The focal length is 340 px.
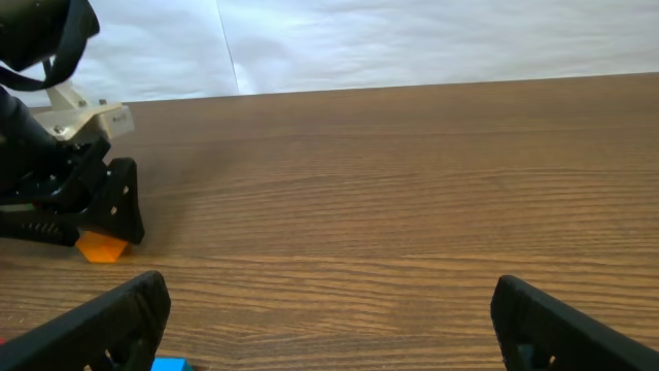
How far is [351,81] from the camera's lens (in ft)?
1.962

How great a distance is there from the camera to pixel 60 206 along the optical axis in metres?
0.238

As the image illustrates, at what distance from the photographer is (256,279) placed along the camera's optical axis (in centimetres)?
28.9

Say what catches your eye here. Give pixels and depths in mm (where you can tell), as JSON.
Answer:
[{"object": "wall", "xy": [413, 41], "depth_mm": 549}, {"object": "orange cube", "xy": [101, 247], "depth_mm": 311}, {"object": "blue cube", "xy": [171, 363]}]

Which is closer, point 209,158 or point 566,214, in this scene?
point 566,214

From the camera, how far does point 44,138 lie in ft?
0.817

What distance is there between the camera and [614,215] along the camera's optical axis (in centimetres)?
31.1

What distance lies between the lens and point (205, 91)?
2.065ft

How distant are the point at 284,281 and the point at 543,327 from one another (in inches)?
9.07

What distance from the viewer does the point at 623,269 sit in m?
0.265

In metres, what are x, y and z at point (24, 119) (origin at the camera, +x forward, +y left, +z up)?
(0.234, 0.212, 0.049)

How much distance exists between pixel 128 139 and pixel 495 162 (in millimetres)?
523

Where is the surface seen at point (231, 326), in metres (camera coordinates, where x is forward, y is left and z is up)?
(0.256, 0.074, -0.104)

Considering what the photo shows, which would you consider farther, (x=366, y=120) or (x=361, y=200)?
(x=366, y=120)

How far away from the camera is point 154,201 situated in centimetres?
39.0

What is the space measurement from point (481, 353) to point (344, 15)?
50.0 centimetres

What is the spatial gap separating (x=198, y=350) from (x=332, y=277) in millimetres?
114

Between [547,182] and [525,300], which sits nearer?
[525,300]
